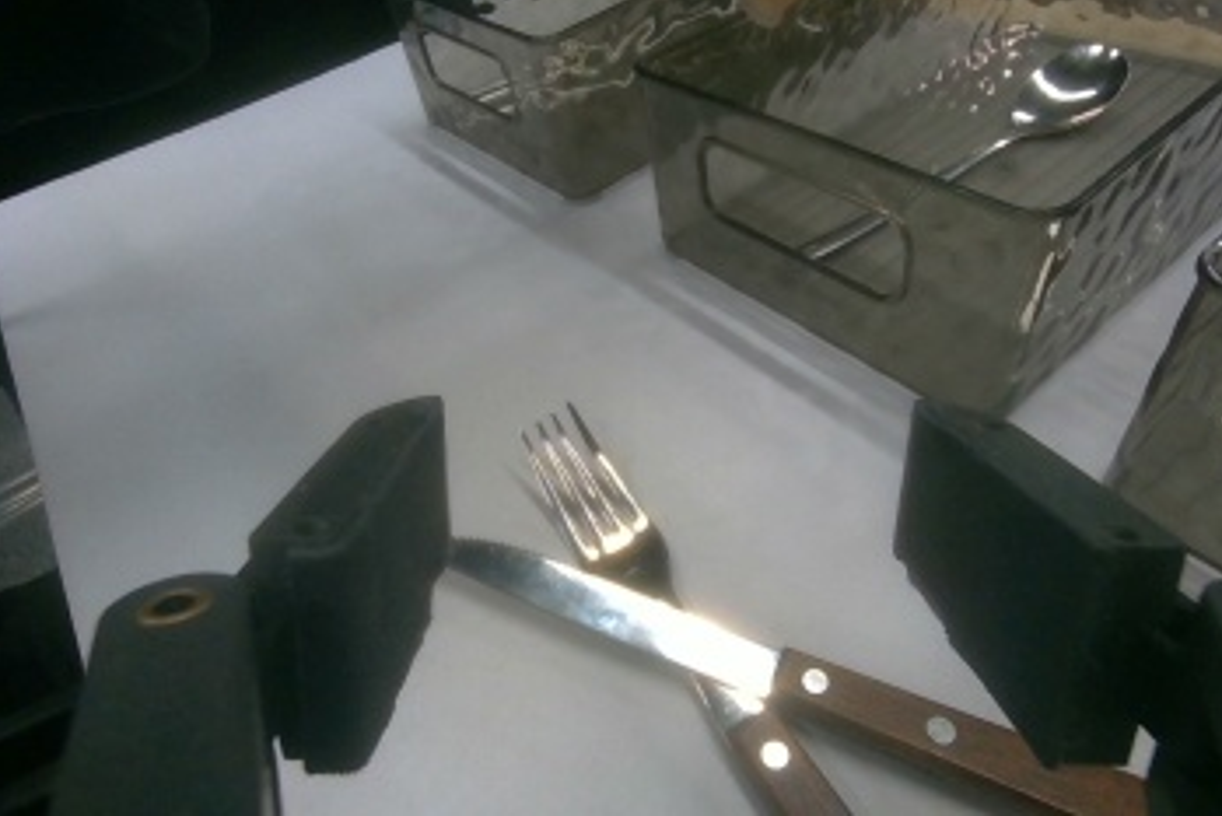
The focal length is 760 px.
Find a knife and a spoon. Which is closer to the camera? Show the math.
Knife: at (933, 737), depth ≈ 16.3 cm
Spoon: at (1073, 89), depth ≈ 31.6 cm
Comparison: 16.3 < 31.6
Answer: knife
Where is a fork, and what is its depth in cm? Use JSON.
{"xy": [618, 544], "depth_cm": 22.1}
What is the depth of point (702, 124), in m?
0.249
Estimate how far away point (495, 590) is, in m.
0.210
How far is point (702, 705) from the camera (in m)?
0.186
